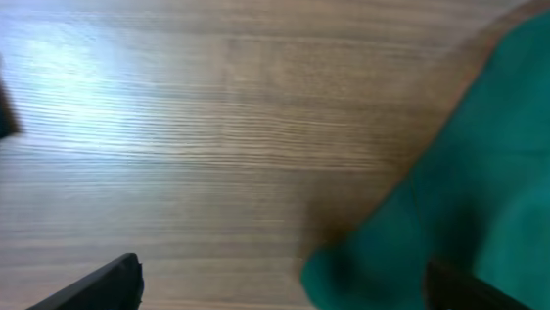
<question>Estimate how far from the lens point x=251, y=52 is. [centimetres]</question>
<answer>Around 26.1 centimetres.</answer>
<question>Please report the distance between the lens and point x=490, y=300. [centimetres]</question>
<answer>Around 6.4 centimetres.</answer>
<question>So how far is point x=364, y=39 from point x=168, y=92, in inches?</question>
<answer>Around 6.6 inches.</answer>
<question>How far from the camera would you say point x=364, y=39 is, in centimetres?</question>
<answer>Around 26.9 centimetres.</answer>
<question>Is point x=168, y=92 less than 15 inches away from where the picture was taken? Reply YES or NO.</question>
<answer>YES.</answer>
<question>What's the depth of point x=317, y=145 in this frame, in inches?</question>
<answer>Around 10.7 inches.</answer>
